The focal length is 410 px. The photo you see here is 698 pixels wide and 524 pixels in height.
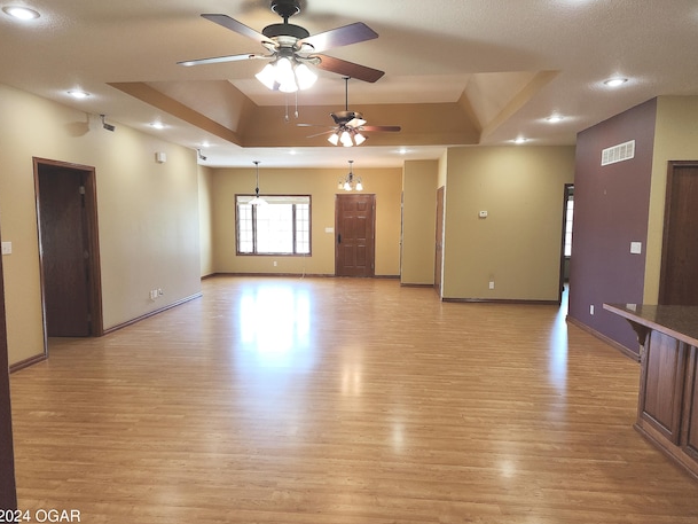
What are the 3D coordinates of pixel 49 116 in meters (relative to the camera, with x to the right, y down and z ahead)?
(-3.15, -1.53, 4.38)

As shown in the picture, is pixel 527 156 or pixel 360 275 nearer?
pixel 527 156

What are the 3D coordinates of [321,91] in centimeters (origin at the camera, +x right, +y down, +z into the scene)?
(-41, -252, 614)

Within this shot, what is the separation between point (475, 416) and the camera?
120 inches

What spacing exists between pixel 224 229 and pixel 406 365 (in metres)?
7.69

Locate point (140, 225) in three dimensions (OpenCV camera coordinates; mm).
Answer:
(-2984, -523, 5940)

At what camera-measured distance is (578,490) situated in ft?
7.25

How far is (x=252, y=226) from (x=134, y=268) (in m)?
4.94

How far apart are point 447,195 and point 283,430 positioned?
17.6ft

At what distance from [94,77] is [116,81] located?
0.21m

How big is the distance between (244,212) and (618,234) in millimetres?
8254

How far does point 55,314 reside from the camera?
205 inches

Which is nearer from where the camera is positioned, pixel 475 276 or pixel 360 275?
pixel 475 276

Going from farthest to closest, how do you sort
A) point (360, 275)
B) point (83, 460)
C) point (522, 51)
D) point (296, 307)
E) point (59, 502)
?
point (360, 275) → point (296, 307) → point (522, 51) → point (83, 460) → point (59, 502)

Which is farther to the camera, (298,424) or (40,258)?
(40,258)

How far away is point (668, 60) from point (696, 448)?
2788 millimetres

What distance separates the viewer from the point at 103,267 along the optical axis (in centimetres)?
518

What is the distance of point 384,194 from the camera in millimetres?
10138

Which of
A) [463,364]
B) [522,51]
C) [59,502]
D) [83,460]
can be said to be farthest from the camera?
[463,364]

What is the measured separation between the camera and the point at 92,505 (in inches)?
81.9

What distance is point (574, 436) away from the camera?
2773 mm

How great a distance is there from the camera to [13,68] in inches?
135

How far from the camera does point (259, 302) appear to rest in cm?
730
